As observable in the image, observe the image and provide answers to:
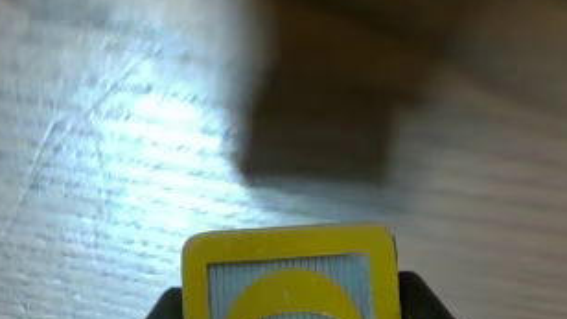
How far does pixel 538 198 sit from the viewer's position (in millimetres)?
124

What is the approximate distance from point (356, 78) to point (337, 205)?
0.094 ft

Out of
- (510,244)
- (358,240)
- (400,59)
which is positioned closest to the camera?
(358,240)

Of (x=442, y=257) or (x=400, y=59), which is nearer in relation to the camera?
(x=400, y=59)

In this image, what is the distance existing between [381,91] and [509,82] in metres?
0.024

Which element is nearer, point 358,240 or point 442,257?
point 358,240

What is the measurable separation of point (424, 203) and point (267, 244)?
0.162 ft

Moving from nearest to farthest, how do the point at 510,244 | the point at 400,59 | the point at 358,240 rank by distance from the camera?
the point at 358,240 < the point at 400,59 < the point at 510,244

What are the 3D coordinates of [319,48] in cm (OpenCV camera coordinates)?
(0.7, -2.0, 10.8)

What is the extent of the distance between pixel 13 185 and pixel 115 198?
21mm

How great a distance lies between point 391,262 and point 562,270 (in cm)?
6.6

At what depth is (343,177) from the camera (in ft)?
0.403

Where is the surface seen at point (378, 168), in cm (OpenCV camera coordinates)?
(1.9, 0.2, 12.1)

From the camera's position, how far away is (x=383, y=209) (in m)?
0.126

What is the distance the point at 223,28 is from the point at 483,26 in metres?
0.047

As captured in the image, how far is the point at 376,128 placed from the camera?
0.383ft

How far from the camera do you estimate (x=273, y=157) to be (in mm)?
120

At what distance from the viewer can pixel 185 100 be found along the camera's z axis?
4.49 inches

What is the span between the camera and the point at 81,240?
13.2cm

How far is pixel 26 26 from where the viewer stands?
10.7 centimetres

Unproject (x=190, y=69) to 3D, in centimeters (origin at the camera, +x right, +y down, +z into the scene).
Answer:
(-1.7, -1.7, 11.1)

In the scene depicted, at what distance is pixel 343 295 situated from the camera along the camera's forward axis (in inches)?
3.38
